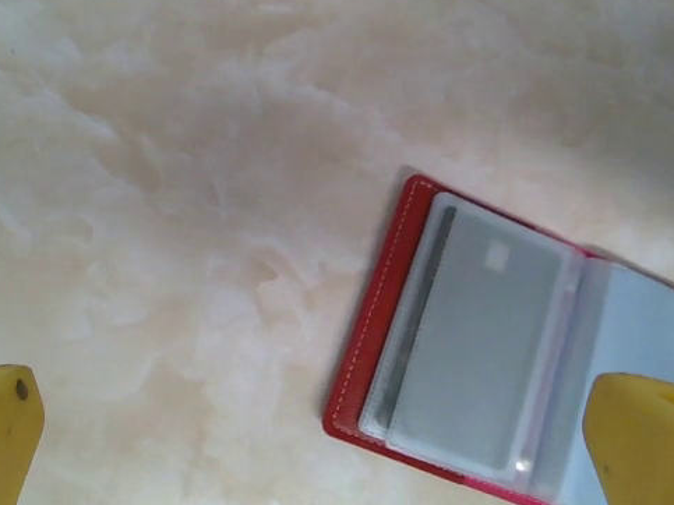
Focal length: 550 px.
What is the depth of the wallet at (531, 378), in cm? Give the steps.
Real span ≈ 10.3 cm
Edges: (488, 493), (581, 247)
Span in the image = sqrt((581 - 488)^2 + (493 - 247)^2) = 263 px
Depth = focal length * real span / span in the image = 550 * 10.3 / 263 = 21.5 cm
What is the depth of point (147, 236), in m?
0.20
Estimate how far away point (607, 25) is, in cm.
25.5
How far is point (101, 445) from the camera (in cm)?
18.8
